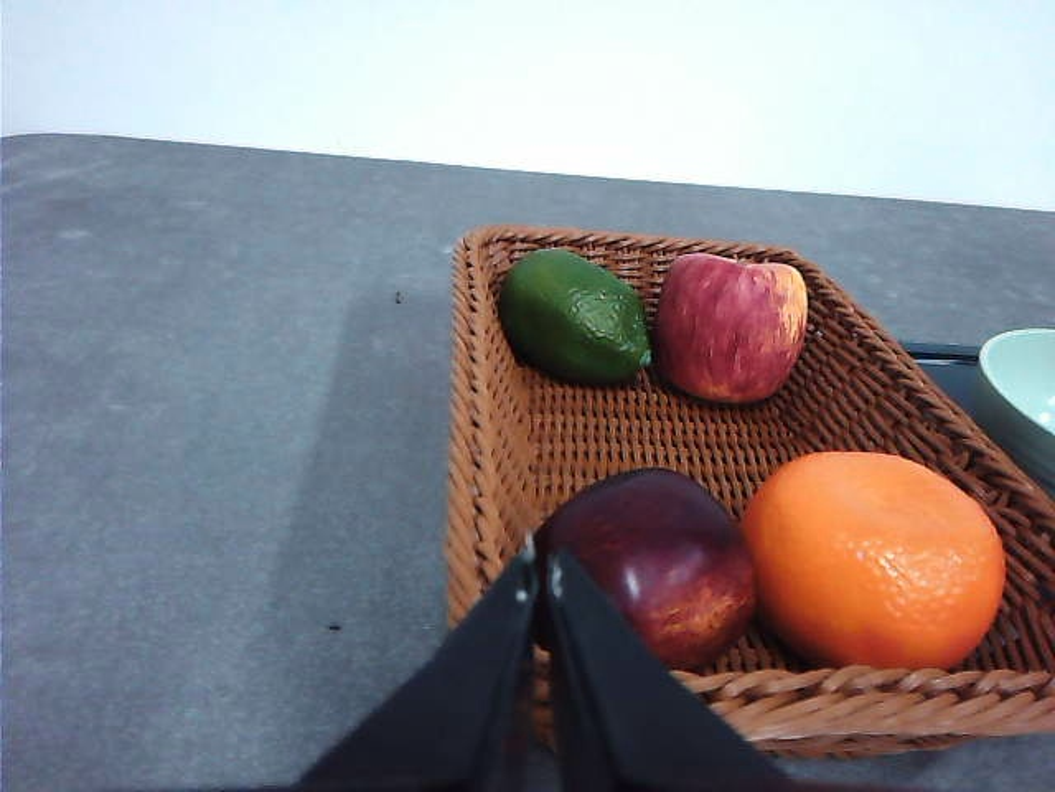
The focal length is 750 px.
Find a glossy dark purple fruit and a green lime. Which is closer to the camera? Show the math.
Glossy dark purple fruit: pixel (647, 561), depth ≈ 20.0 cm
Green lime: pixel (574, 312), depth ≈ 34.8 cm
Depths: 20.0 < 34.8
Closer: glossy dark purple fruit
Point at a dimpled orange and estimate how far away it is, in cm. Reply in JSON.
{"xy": [874, 558], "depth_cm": 21.2}
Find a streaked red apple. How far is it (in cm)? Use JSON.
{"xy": [732, 325], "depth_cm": 33.5}
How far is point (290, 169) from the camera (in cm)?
63.4
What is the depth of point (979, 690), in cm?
18.0
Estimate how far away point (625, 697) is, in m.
0.08
